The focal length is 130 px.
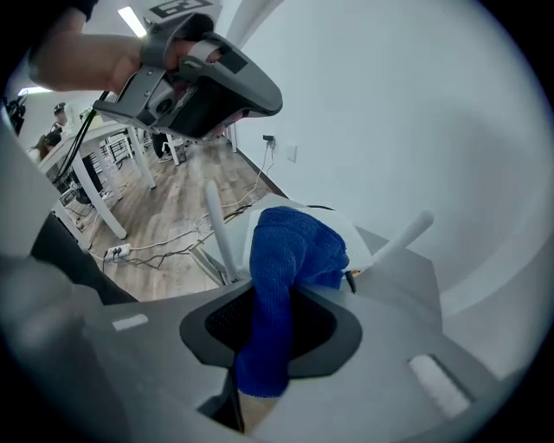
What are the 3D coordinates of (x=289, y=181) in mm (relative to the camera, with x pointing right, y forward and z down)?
(77, 775, -230)

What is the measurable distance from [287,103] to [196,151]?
2.25 metres

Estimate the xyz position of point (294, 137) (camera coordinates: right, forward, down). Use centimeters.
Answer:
(9.2, 60.7, -42.3)

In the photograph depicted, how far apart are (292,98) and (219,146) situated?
2191 mm

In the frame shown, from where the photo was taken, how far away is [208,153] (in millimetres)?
1907

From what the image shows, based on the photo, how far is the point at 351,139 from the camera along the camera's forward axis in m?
0.35

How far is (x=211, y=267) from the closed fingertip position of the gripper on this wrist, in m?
0.17

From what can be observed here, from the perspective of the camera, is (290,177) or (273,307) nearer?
(273,307)

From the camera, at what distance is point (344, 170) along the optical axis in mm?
419

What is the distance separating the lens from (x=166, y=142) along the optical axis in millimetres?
1473

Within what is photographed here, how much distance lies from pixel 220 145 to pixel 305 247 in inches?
111.30

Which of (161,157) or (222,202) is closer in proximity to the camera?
(222,202)

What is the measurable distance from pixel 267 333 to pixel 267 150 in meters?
1.04

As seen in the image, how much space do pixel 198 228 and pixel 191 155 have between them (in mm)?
1936

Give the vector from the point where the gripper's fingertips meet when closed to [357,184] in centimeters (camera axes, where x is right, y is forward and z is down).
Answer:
(27.7, 28.1, -16.8)

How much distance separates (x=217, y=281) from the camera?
21.3 centimetres

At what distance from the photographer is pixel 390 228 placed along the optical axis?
31.5 cm

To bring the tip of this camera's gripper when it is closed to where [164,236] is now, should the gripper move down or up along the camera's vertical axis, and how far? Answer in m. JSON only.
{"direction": "down", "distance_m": 0.060}

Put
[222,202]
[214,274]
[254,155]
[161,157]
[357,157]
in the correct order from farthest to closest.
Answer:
[161,157]
[254,155]
[222,202]
[357,157]
[214,274]

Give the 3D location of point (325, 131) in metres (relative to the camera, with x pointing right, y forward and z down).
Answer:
(0.189, 0.434, -0.337)

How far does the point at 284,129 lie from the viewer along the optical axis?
2.165ft

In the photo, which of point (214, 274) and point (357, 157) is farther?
point (357, 157)

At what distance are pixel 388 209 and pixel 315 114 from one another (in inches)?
17.89

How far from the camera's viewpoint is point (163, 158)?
5.878 feet

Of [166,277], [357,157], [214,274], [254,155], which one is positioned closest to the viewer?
[214,274]

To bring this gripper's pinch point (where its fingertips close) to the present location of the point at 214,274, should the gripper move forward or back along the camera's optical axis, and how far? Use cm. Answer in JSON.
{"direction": "forward", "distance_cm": 11.5}

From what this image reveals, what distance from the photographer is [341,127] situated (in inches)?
14.49
